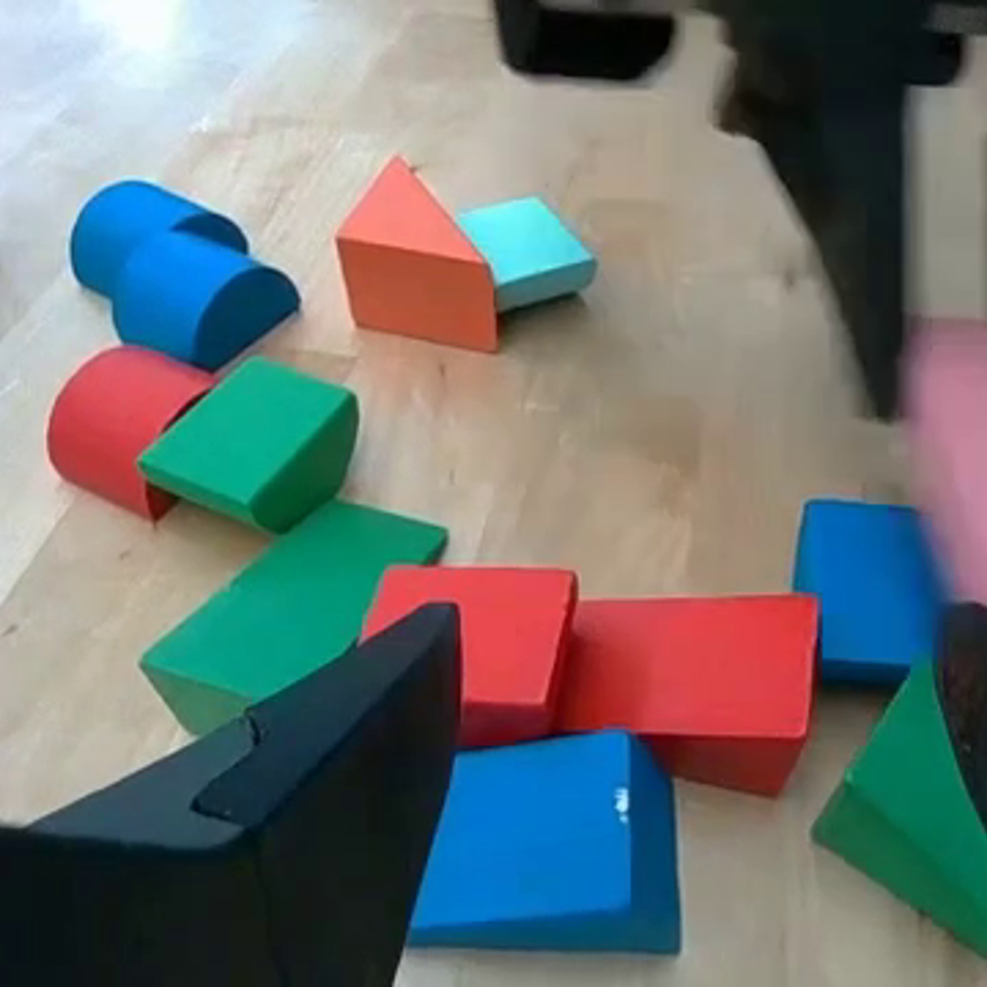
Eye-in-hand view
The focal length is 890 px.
### A tight bounding box around the green cube at <253, 456> must grow to also include the cyan block at <533, 250>. Which side edge has to be pushed outward, the left or right one? Answer in JSON.
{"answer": "right"}

### Viewing this photo upside down, on which side of the green cube at <253, 456> does the cyan block at <533, 250> appear: left or right? Answer in JSON.
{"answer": "left"}

